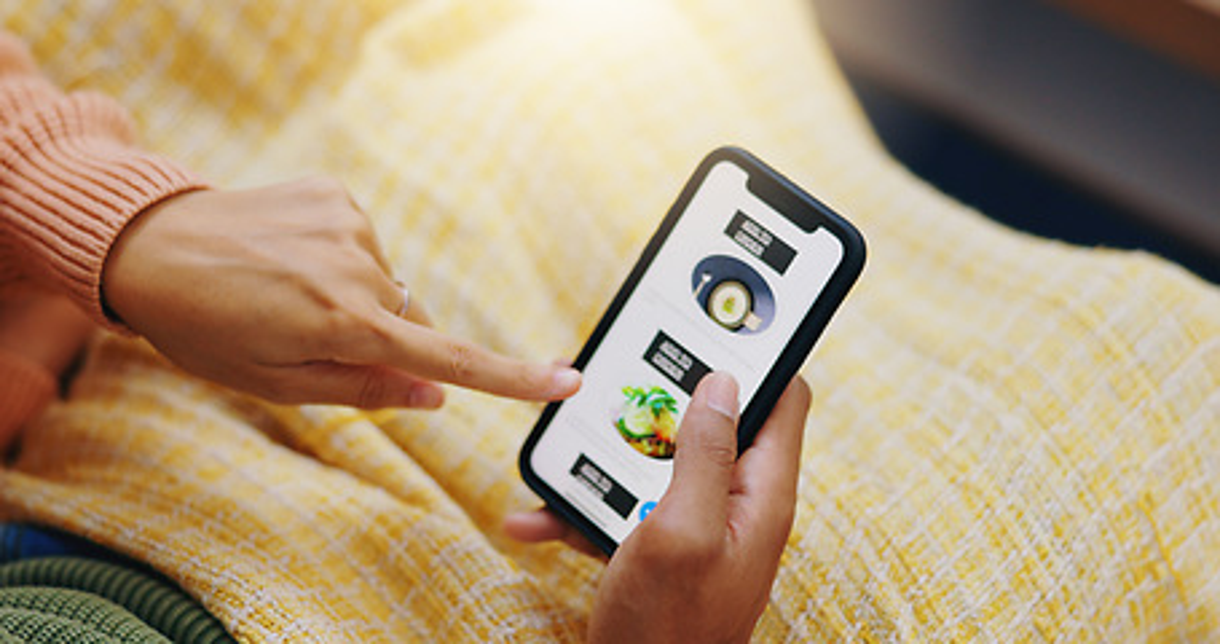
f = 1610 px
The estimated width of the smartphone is seven centimetres.
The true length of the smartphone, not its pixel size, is fifteen centimetres.
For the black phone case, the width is seven centimetres.
